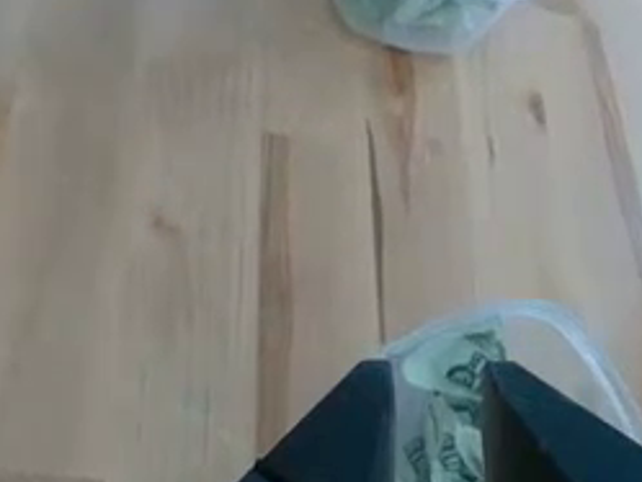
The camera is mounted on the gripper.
Quick sanity check: the spot at pixel (491, 34) more than 76 centimeters out from the camera?
A: Yes B: No
B
From the spot at pixel (148, 222), how far is the spot at pixel (516, 99)?
A: 18.0 centimeters B: 4.7 centimeters C: 9.2 centimeters
A
How much deeper does the spot at pixel (516, 99) sit in the image than the spot at pixel (148, 222)?
A: 9.1 centimeters B: 4.9 centimeters
A
Guess how far the spot at pixel (1, 132) is from the lens.
A: 28.4 centimeters B: 47.5 centimeters
A
How far back from the lens is the spot at pixel (511, 313)?
A: 42.1 centimeters B: 24.4 centimeters
B
please estimate depth for the spot at pixel (58, 204)
A: 27.7 centimeters B: 59.0 centimeters C: 13.0 centimeters D: 6.1 centimeters
A
In the actual world, the spot at pixel (578, 137) is how far from the spot at pixel (511, 313)?
A: 34.3 centimeters B: 16.0 centimeters C: 7.4 centimeters
B
